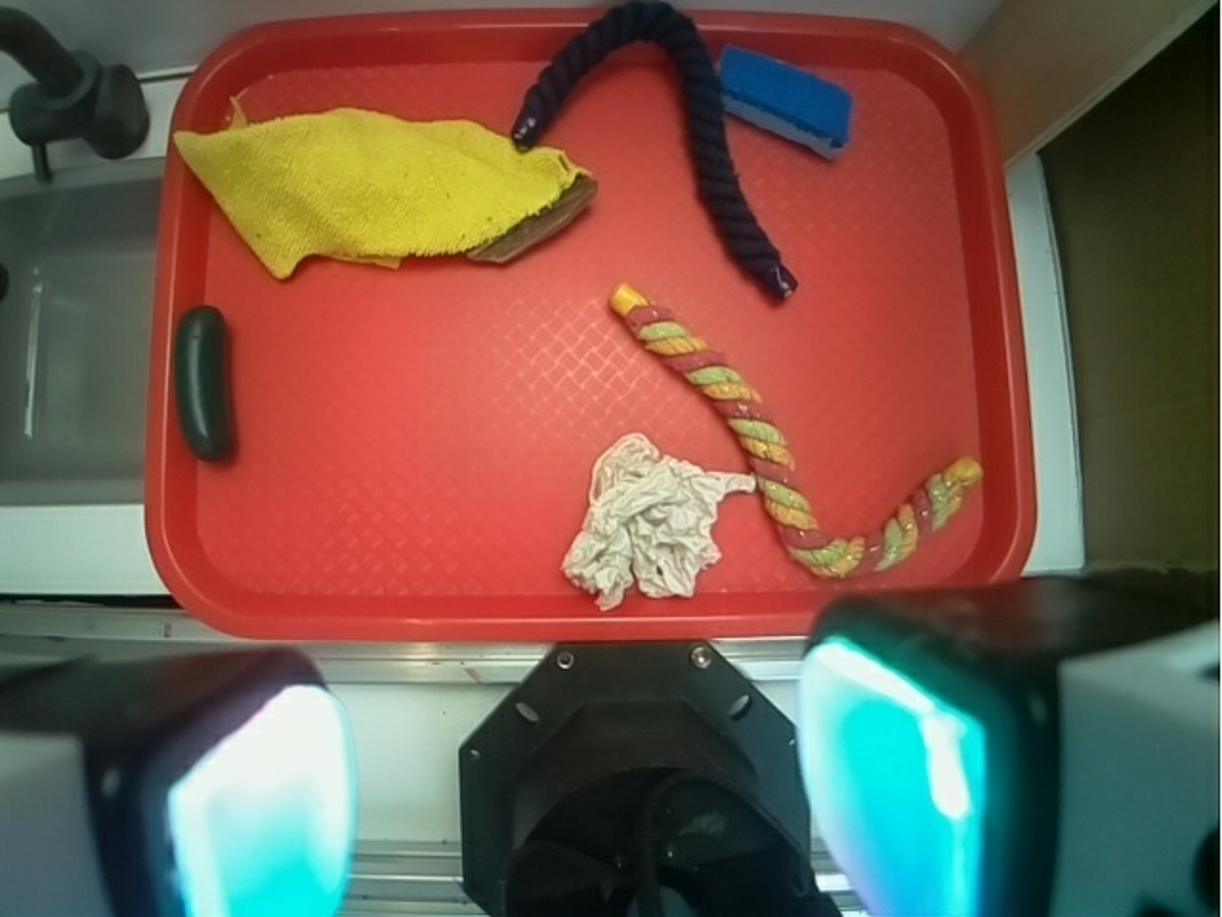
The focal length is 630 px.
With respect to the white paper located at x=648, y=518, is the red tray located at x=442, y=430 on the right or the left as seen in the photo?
left

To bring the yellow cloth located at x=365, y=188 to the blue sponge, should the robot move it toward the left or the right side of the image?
right

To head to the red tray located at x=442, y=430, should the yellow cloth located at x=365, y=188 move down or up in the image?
down

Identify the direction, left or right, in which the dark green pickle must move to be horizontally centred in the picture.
right

